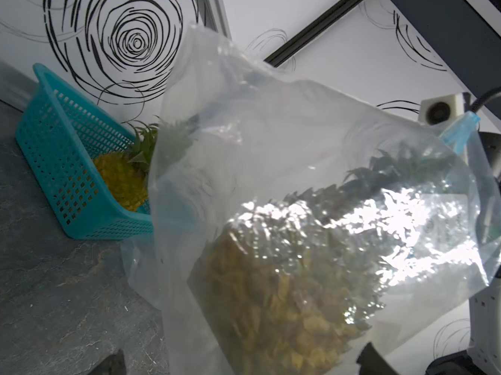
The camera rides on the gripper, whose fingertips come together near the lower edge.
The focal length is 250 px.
The teal basket near (65,163) sits 38.0 cm from the gripper's fingertips.
